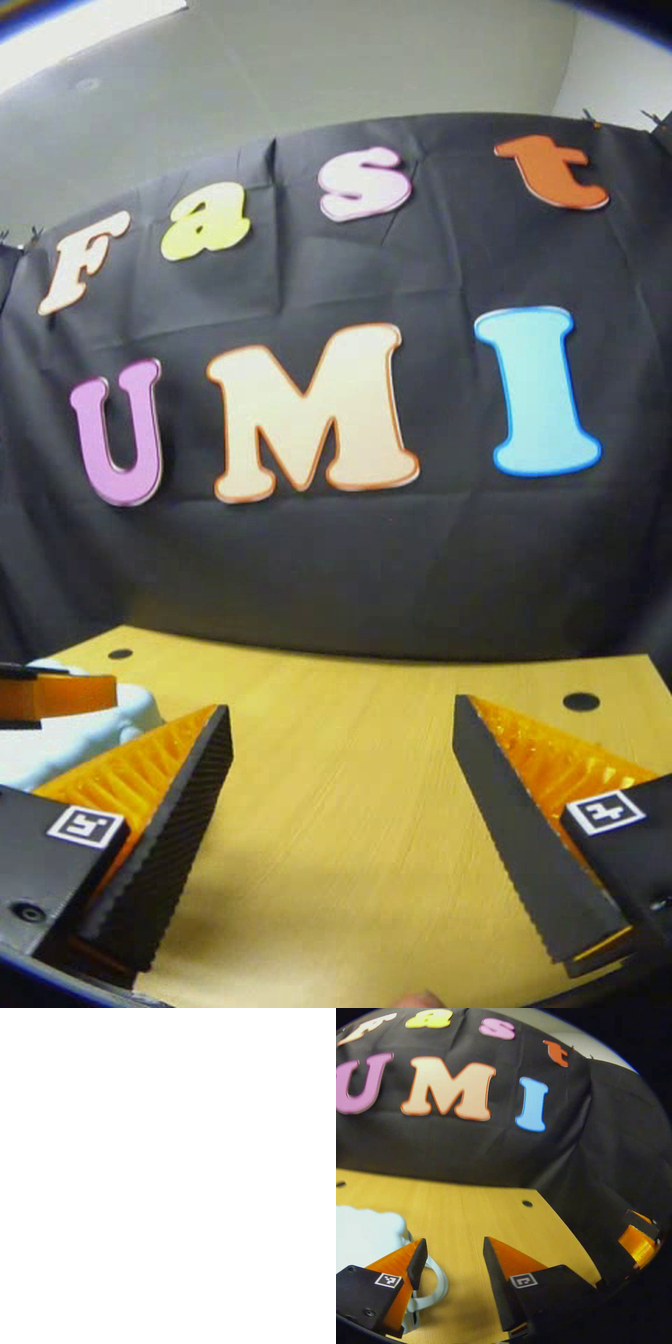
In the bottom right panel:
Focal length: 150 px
So how far is the worktop at (x=467, y=1218) from pixel (x=339, y=1163)?
69.8 centimeters
dist pixel (x=415, y=1246) to pixel (x=501, y=1127)?
56.0 centimeters
nearer the camera? pixel (x=339, y=1163) or pixel (x=347, y=1108)
Pixel (x=347, y=1108)
Is the worktop at (x=467, y=1218) more than 80 centimeters from where the picture was taken? (Y/N)
N
Quick one: depth of pixel (x=348, y=1126)?
31.6 centimeters
